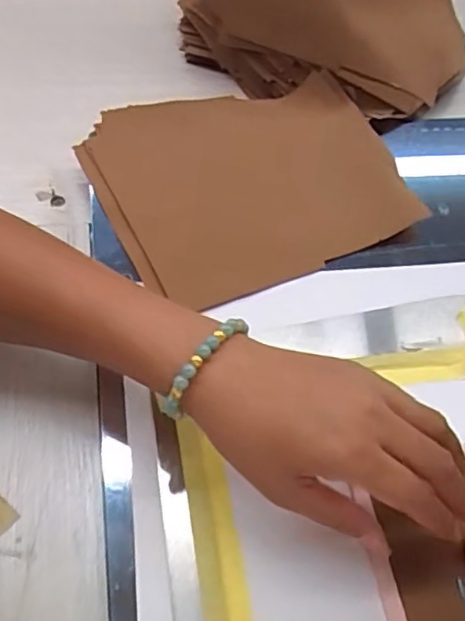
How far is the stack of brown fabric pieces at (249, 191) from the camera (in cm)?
50.4
